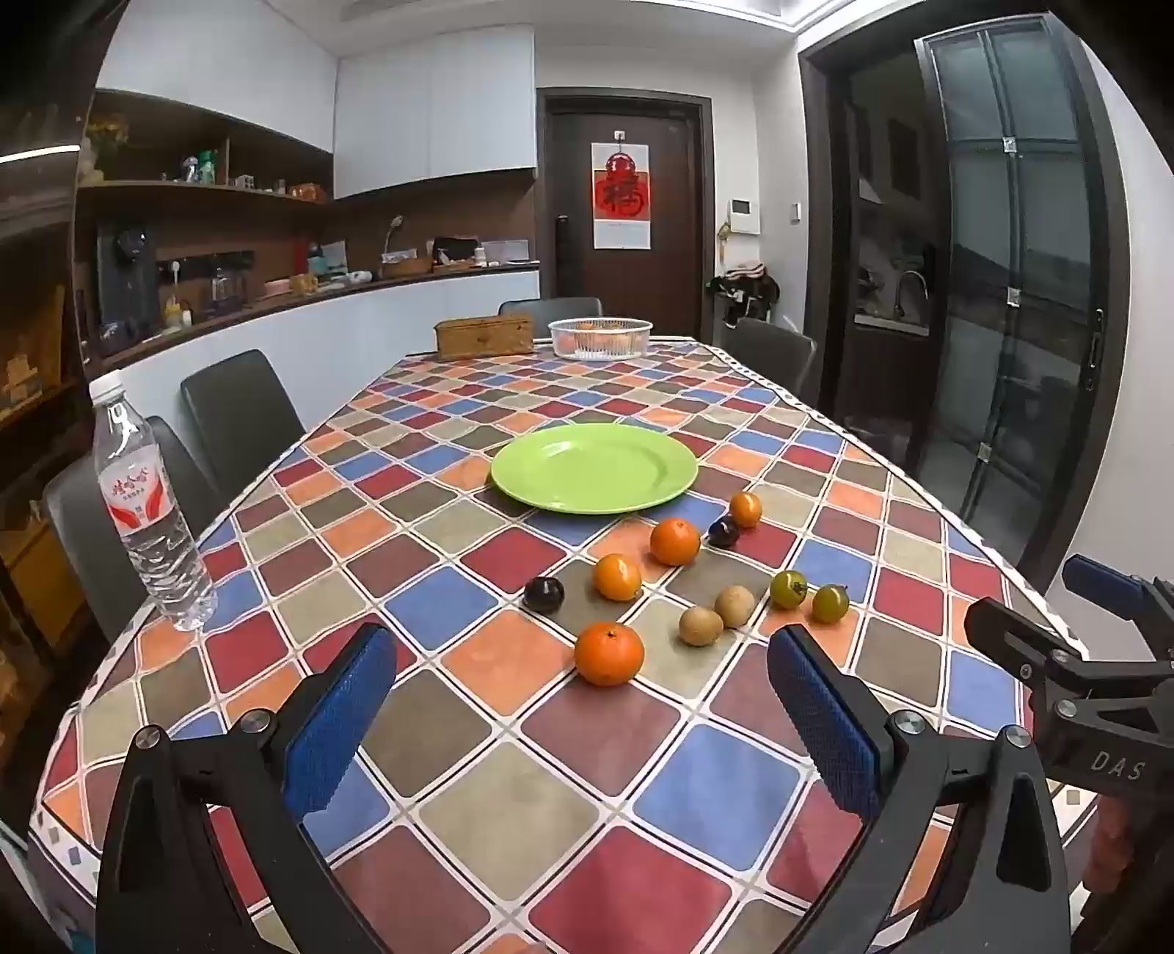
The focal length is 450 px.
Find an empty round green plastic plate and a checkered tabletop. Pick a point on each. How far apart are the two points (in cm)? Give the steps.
Empty round green plastic plate: pixel (595, 468), depth ≈ 50.8 cm
Checkered tabletop: pixel (454, 734), depth ≈ 22.4 cm
Gap across the image ≈ 18.9 cm
Depth gap = 50.8 - 22.4 = 28.4 cm
Distance = sqrt(gap across the image^2 + depth gap^2) = sqrt(18.9^2 + 28.4^2) = 34.1 cm
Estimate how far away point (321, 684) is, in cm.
7.6
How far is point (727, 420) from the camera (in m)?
0.669
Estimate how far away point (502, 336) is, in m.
1.114
